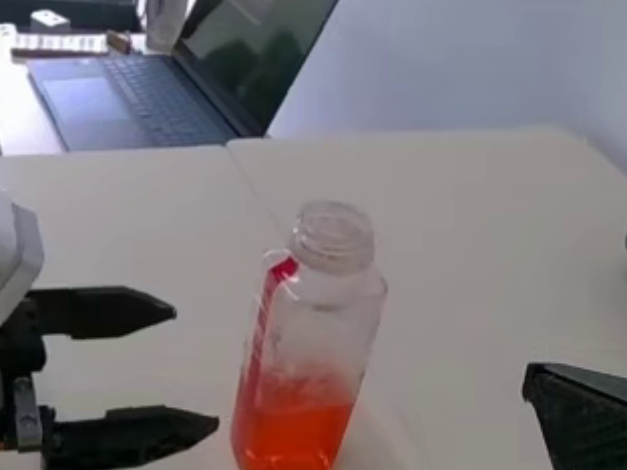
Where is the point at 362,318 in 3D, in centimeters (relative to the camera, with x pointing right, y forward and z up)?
(2.4, 40.2, -4.2)

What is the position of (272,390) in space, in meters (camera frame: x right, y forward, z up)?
(-0.021, 0.404, -0.079)

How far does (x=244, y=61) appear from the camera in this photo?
1095 millimetres

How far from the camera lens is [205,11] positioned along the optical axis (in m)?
1.22

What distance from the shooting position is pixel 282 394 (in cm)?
40.6

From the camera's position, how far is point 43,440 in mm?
305

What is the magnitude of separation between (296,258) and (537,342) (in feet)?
0.94

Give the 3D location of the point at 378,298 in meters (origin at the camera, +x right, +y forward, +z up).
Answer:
(0.032, 0.405, -0.032)

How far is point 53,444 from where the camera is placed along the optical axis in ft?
1.01

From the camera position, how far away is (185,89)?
1.17 m

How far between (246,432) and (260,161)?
368mm

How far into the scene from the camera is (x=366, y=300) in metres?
0.40

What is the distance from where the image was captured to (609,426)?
0.294 feet

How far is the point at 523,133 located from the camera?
88.9 centimetres

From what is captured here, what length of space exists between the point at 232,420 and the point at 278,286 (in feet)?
0.36

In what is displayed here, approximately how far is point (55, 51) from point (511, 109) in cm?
67.4
